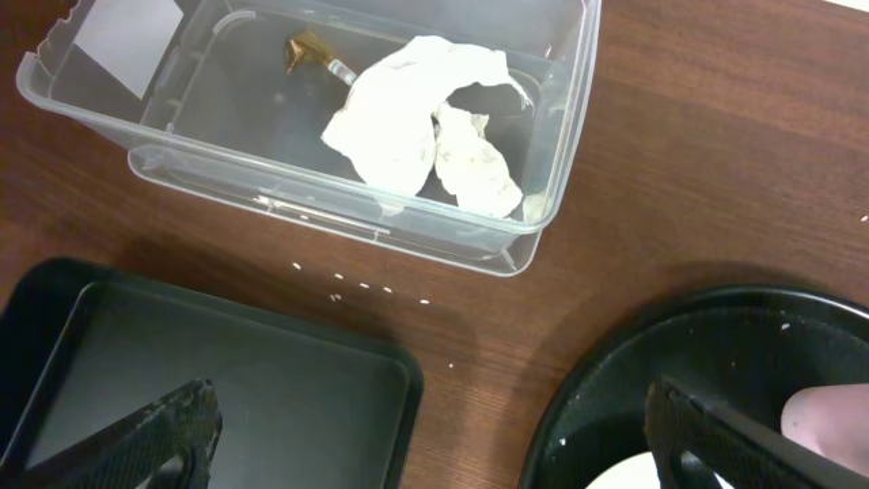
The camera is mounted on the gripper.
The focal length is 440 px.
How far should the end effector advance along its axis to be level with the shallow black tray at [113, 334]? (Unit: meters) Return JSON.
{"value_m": 0.184}
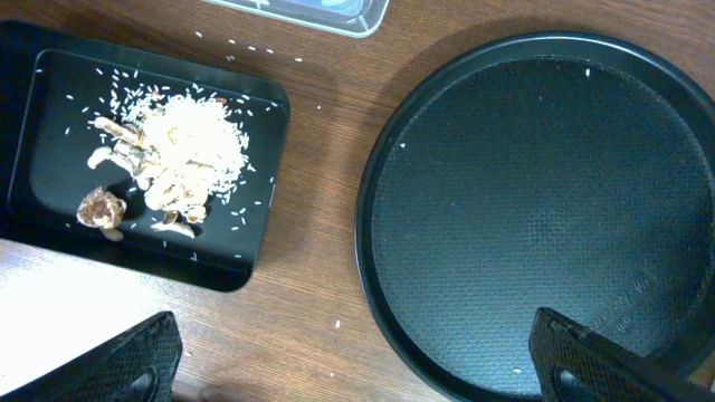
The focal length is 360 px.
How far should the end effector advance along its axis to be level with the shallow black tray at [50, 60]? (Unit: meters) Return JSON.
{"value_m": 0.299}
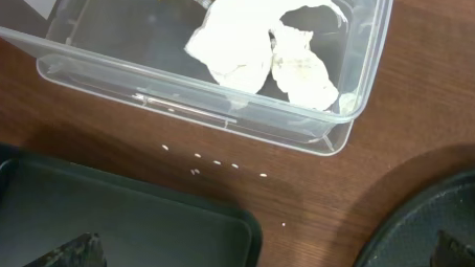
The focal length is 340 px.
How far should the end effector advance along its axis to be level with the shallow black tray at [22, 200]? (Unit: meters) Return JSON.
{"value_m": 0.185}
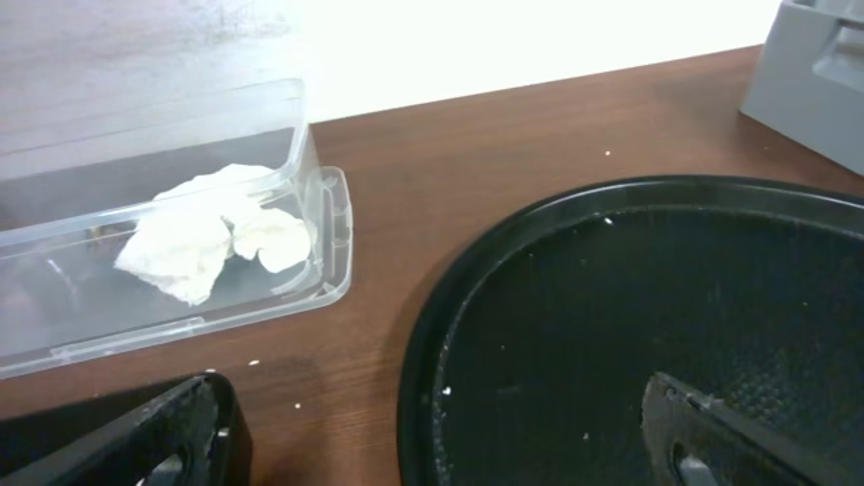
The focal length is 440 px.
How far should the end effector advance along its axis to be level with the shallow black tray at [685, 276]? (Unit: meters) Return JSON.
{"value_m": 0.181}
